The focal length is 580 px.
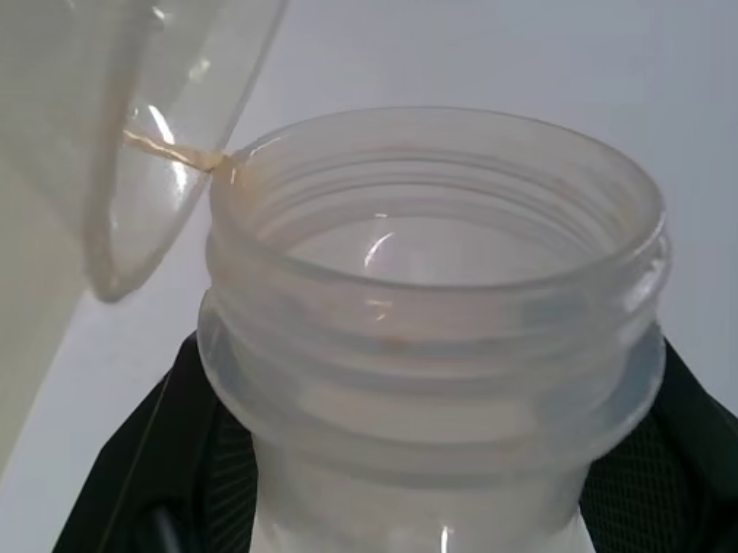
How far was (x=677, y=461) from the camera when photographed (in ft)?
0.216

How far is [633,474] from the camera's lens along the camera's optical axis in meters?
0.071

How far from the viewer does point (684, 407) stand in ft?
0.227

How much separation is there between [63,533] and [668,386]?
7.0cm

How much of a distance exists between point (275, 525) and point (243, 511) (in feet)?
0.042

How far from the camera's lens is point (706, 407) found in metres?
0.070

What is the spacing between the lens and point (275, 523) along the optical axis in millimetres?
81

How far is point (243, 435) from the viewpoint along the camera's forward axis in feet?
0.224

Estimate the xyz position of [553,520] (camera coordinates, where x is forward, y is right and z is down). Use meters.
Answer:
(0.080, 0.025, 0.033)

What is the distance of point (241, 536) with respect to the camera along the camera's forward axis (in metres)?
0.071

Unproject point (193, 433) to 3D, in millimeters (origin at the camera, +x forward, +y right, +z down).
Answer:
(62, -19, 17)

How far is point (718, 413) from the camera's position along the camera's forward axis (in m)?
0.069

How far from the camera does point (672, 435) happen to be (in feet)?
0.221

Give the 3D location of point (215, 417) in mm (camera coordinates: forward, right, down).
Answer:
(64, -17, 16)
